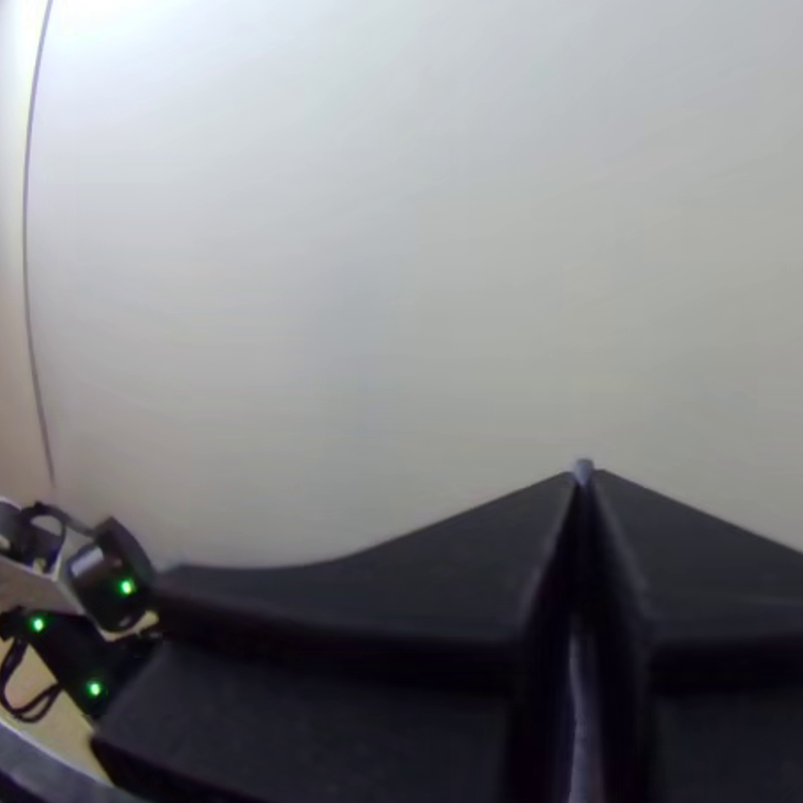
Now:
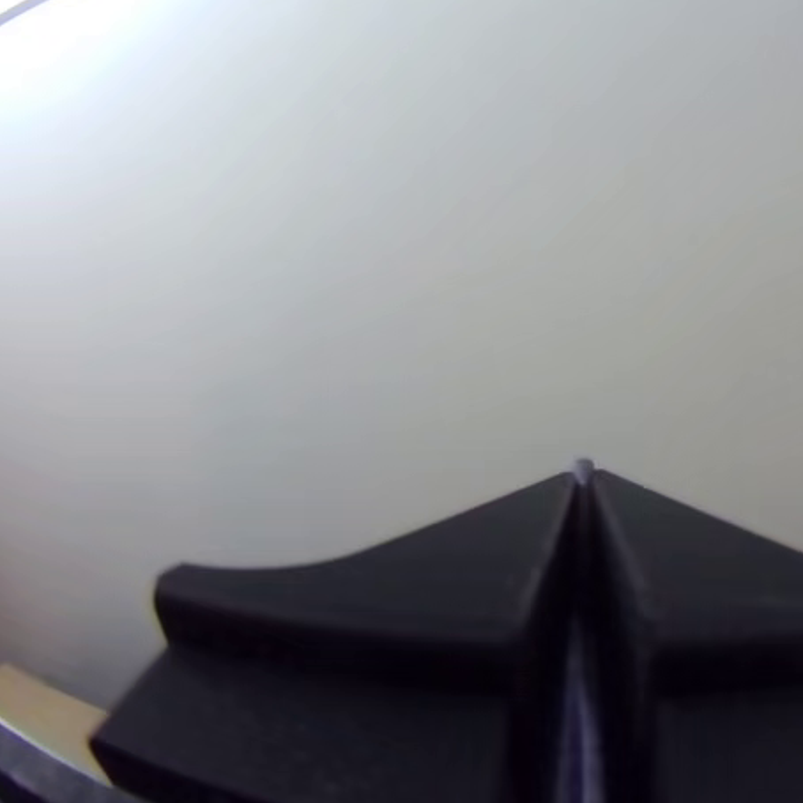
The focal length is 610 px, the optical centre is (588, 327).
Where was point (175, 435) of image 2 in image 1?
[287, 322]
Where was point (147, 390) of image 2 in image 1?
[258, 277]
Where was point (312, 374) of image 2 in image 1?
[434, 258]
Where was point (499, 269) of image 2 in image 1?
[637, 156]
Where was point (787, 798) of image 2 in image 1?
on the gripper
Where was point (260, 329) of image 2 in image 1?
[381, 213]
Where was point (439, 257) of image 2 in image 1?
[574, 141]
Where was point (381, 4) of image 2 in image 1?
out of view
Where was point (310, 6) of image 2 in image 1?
out of view
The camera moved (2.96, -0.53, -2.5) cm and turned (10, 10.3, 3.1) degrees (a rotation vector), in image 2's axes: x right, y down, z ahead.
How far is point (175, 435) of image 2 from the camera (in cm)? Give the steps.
Match in image 1: (287, 322)
Lens distortion: too large to triangulate
Depth ~ 66.9 cm
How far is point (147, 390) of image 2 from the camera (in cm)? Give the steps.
Match in image 1: (258, 277)
Lens distortion: too large to triangulate
Depth ~ 66.9 cm
